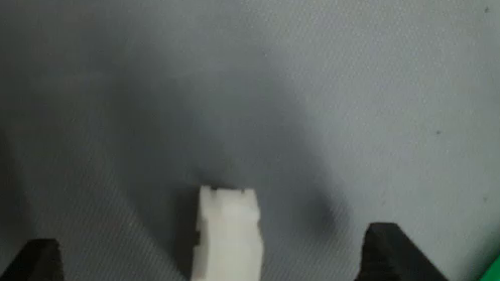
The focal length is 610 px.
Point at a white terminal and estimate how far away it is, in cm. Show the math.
Pixel: (225, 266)
Endpoints: (192, 266), (260, 273)
Apparent span = √((260 - 192)² + (273 - 266)²) = 68 px
True span ≈ 1.2 cm
Distance from the camera = focal length · true span / apparent span = 610 · 1.2 / 68 = 10.8 cm
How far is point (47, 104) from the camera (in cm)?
12.4
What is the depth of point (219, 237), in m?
0.11
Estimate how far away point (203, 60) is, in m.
0.12
